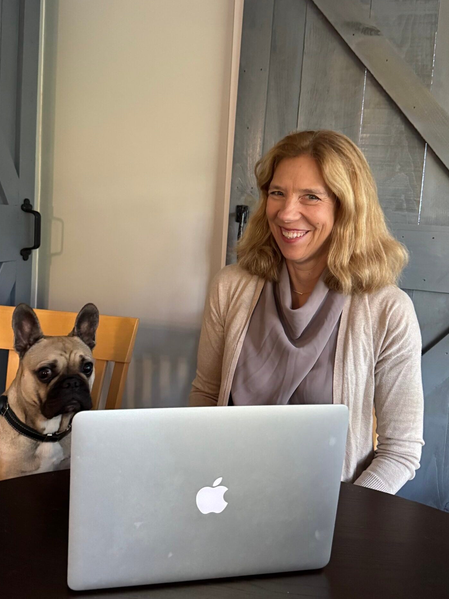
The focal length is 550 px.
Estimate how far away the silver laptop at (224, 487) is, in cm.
72.9
